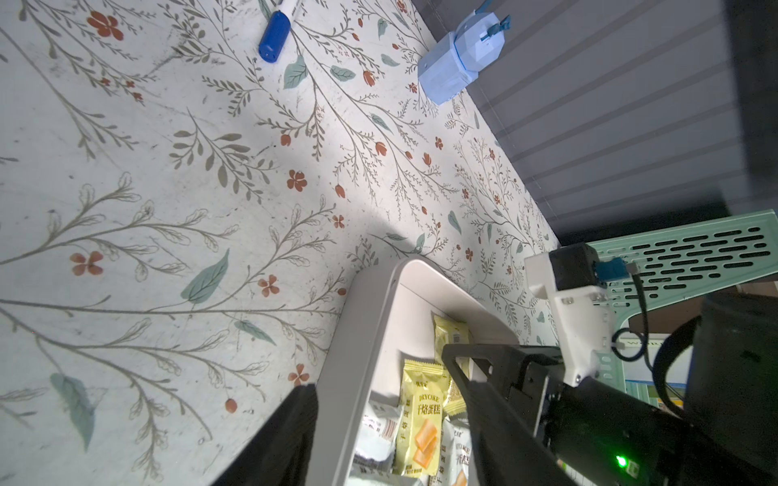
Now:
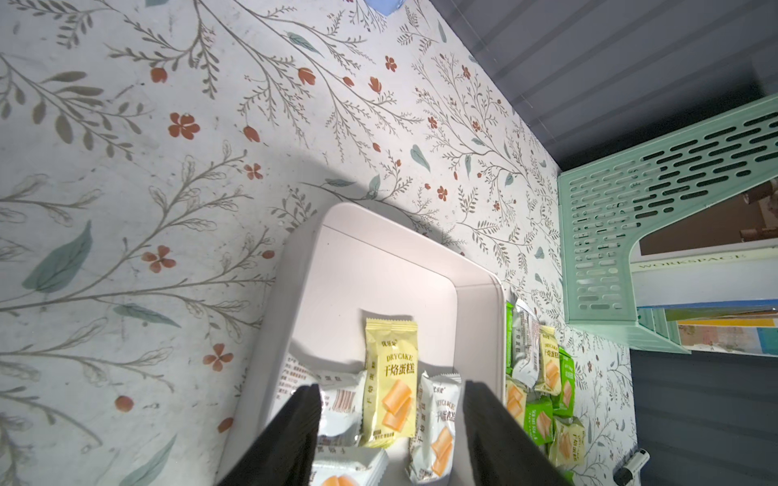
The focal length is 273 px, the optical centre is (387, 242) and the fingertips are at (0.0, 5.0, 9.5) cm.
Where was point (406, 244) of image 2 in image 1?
[449, 298]
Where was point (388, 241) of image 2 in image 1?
[436, 293]
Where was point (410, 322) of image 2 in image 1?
[436, 365]
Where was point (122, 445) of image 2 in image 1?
[225, 442]
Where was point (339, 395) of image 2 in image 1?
[387, 423]
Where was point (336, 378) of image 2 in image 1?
[381, 408]
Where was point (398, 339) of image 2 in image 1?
[428, 381]
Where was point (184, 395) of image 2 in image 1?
[271, 405]
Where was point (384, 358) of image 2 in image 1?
[418, 397]
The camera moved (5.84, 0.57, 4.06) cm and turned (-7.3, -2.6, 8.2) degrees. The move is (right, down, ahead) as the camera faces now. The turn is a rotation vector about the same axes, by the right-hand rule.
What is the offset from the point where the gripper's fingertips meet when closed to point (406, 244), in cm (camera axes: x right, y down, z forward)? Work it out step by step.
In image 1: (449, 298)
Lens distortion: small
Corrected for the turn = (449, 298) rotated by (7.3, 2.6, -8.2) degrees = (466, 253)
Disparity in x = 466 - 406 = 60 px
Pixels from centre = 466 - 387 = 79 px
Depth = (focal length * move right - pixels from centre * move ahead) / disparity = (273 * 5.84 - 79 * 4.06) / 60 = (1594.32 - 320.74) / 60 = 1273.58 / 60 = 21.2 cm
Right of the camera = (x - centre x) * depth / focal length = (406 - 387) * 21.2 / 273 = 1.5 cm
Down from the camera = (y - centre y) * depth / focal length = (244 - 242) * 21.2 / 273 = 0.2 cm
From the fingertips = (right, down, depth) - fingertips = (1.5, 0.2, 21.2) - (0.0, 5.0, 9.5) = (1.5, -4.8, 11.7) cm
If I closed now, would that point be between the fingertips? no
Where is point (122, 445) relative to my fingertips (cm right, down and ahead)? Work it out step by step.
In image 1: (225, 442)
Lens distortion: small
Corrected for the turn = (225, 442) rotated by (7.3, 2.6, -8.2) degrees = (278, 407)
Disparity in x = 278 - 122 = 156 px
Pixels from centre = 278 - 387 = -109 px
Depth = (focal length * move right - pixels from centre * move ahead) / disparity = (273 * 5.84 - (-109) * 4.06) / 156 = (1594.32 - (-442.54)) / 156 = 2036.86 / 156 = 13.1 cm
Right of the camera ~ -12.8 cm
Down from the camera ~ 9.2 cm
From the fingertips = (right, down, depth) - fingertips = (-12.8, 9.2, 13.1) - (0.0, 5.0, 9.5) = (-12.8, 4.2, 3.6) cm
If I closed now, would that point be between the fingertips? no
